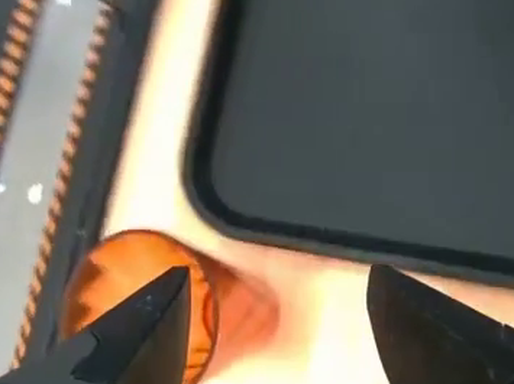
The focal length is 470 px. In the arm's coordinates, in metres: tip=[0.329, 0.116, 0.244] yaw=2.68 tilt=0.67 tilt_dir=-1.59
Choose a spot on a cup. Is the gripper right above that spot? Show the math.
Cup: pixel (112, 276)
Spot straight below the gripper: (374, 310)
Error right in the picture ≈ -0.125 m
Error up in the picture ≈ 0.016 m
Picture right, in the arm's axes = (cos(yaw), sin(yaw)) = (cos(2.68), sin(2.68)) = (-0.895, 0.445)
Picture up, in the arm's axes = (-sin(yaw), cos(yaw)) = (-0.445, -0.895)
Move = error right * picture right + error up * picture up = -0.125 * (-0.895, 0.445) + 0.016 * (-0.445, -0.895) = (0.105, -0.070) m
Target = tip + move = (0.329, 0.116) + (0.105, -0.070) = (0.434, 0.046) m
Distance to move = sqrt(0.105^2 + (-0.070)^2) = 0.126 m
Lined up (within 0.02 m)? 0.126 >= 0.02, so no
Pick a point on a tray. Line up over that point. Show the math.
Tray: pixel (431, 102)
Spot straight below the gripper: (374, 310)
Error right in the picture ≈ 0.053 m
Error up in the picture ≈ 0.154 m
Picture right, in the arm's axes = (cos(yaw), sin(yaw)) = (cos(2.68), sin(2.68)) = (-0.895, 0.445)
Picture up, in the arm's axes = (-sin(yaw), cos(yaw)) = (-0.445, -0.895)
Move = error right * picture right + error up * picture up = 0.053 * (-0.895, 0.445) + 0.154 * (-0.445, -0.895) = (-0.116, -0.114) m
Target = tip + move = (0.329, 0.116) + (-0.116, -0.114) = (0.213, 0.002) m
Distance to move = sqrt((-0.116)^2 + (-0.114)^2) = 0.163 m
Lined up before moving (within 0.02 m)? 0.163 >= 0.02, so no
